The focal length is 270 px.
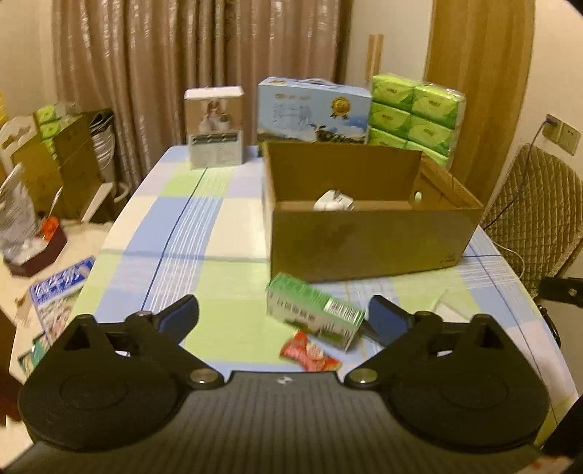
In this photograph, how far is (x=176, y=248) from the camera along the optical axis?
42.7 centimetres

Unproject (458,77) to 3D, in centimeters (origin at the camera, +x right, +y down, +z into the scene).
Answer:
(54.5, -48.8, 62.4)

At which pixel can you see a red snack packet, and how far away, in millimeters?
(310,353), 287 millimeters

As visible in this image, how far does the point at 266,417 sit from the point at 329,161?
489 millimetres

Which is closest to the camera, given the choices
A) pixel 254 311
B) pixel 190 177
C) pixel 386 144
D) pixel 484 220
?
pixel 254 311

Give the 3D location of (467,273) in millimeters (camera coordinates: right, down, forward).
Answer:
(332, 75, 414)

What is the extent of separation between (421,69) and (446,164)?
1.021 feet

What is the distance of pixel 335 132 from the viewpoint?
0.63m

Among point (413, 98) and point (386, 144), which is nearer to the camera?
point (413, 98)

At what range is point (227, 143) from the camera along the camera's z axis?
61.8cm

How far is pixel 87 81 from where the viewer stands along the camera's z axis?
117.3 centimetres

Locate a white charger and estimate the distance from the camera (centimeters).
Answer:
(333, 200), 50.2 centimeters

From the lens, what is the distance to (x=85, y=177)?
3.324 ft

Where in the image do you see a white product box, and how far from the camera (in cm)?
[215,127], 58.3 cm

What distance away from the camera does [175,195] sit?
0.54m

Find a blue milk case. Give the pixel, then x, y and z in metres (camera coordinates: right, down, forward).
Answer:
(313,109), at (0.068, -0.292, 0.603)

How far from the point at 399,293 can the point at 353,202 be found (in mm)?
240

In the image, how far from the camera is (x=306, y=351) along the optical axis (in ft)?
0.95

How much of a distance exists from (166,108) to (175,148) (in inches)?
35.34

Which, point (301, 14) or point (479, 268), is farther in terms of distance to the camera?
point (301, 14)

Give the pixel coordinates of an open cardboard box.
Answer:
[368,240]

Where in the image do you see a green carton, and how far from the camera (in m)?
(313, 315), 0.294 m

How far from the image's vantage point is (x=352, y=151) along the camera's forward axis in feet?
1.60
